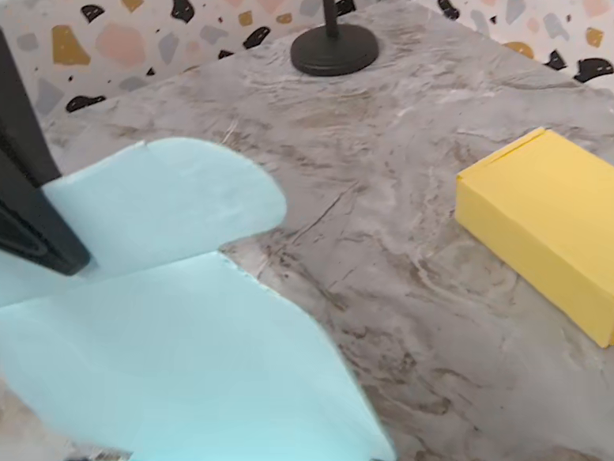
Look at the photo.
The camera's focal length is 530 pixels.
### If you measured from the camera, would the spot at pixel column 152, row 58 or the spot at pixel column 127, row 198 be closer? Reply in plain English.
Pretty sure it's the spot at pixel column 127, row 198.

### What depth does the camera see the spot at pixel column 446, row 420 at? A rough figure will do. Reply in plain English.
325mm, roughly.

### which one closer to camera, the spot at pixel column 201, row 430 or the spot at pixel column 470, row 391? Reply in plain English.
the spot at pixel column 201, row 430

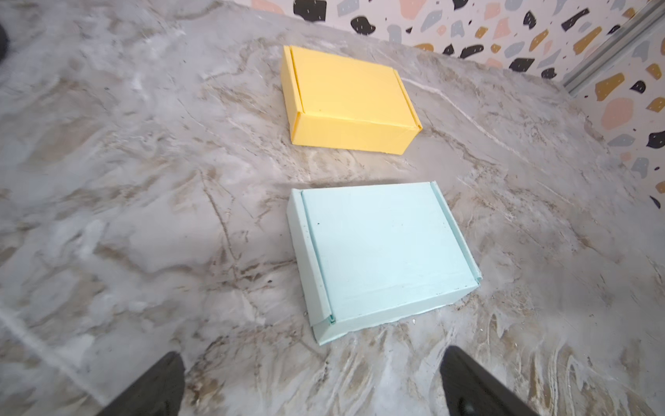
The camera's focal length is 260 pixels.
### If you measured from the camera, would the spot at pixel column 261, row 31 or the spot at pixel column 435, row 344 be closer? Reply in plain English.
Pretty sure it's the spot at pixel column 435, row 344.

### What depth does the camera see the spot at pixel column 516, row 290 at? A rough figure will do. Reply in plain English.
311mm, roughly.

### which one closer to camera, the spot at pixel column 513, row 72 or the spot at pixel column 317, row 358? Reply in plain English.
the spot at pixel column 317, row 358

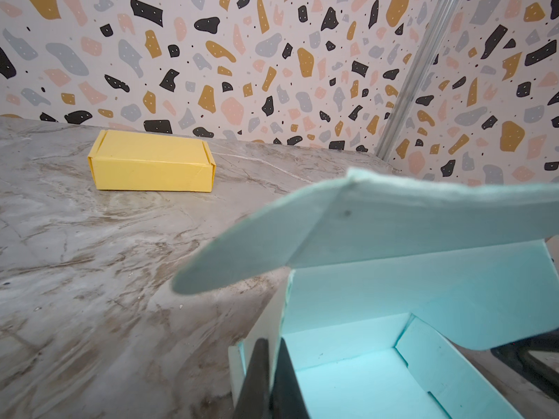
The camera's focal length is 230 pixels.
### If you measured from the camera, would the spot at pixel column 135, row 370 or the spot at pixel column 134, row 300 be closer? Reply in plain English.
Pretty sure it's the spot at pixel column 135, row 370.

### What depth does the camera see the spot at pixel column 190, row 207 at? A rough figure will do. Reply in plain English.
317mm, roughly.

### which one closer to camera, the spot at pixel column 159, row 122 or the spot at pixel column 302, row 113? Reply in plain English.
the spot at pixel column 159, row 122

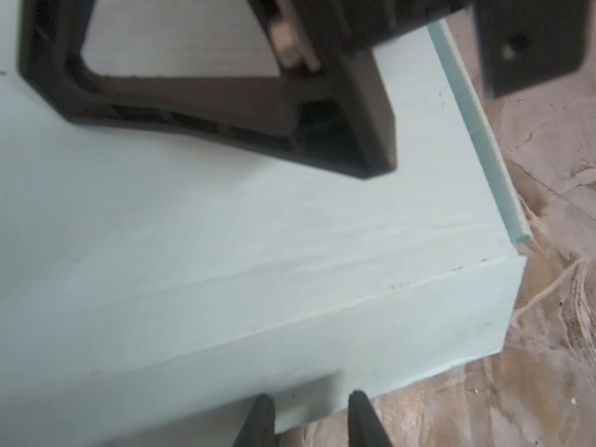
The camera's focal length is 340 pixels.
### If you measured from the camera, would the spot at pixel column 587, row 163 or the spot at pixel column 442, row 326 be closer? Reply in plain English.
Pretty sure it's the spot at pixel column 442, row 326.

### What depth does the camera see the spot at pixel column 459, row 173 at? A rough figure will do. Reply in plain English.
109mm, roughly.

